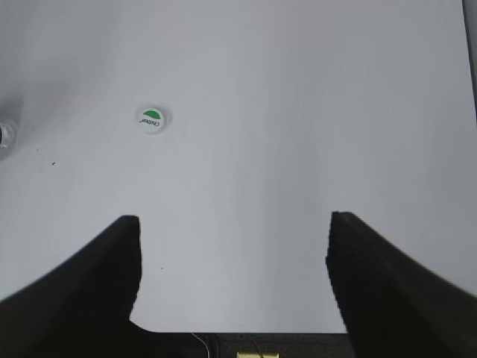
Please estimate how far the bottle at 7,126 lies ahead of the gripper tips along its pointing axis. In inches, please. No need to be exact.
approx. 13in
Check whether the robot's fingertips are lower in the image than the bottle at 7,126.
yes
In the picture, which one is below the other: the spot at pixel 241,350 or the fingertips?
the spot at pixel 241,350
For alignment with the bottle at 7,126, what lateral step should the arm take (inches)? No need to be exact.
left: 10in
